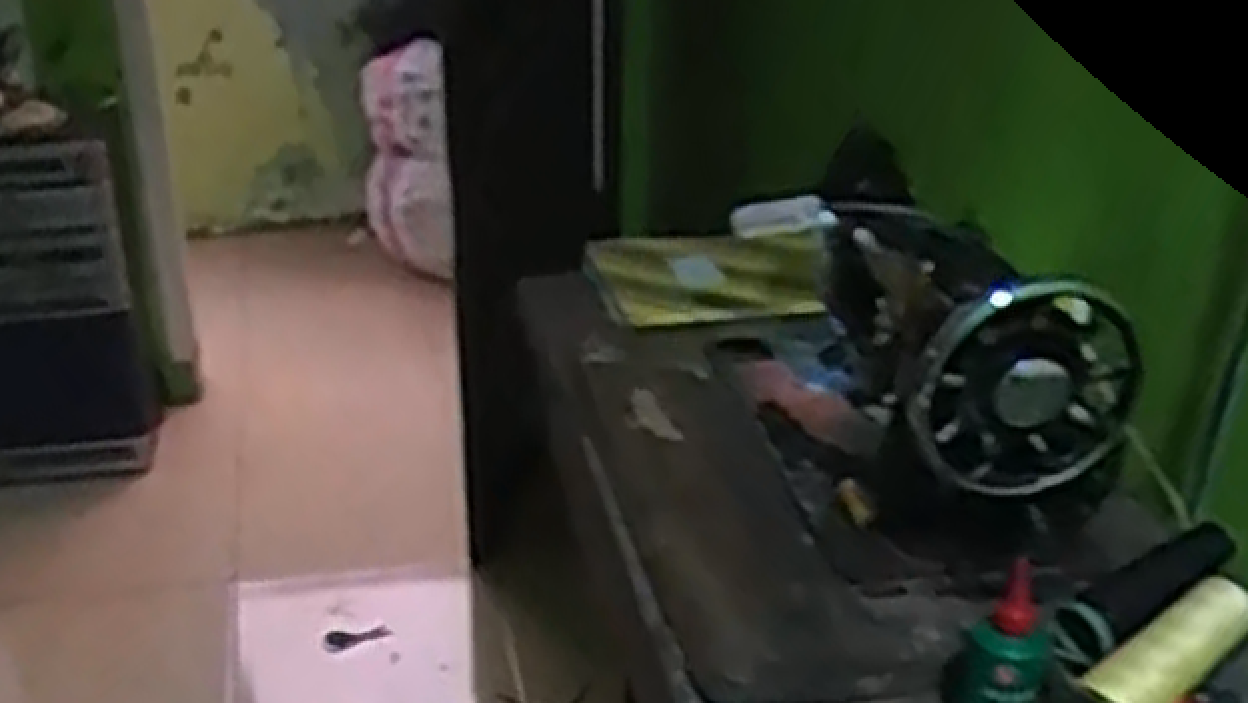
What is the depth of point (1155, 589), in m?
0.849
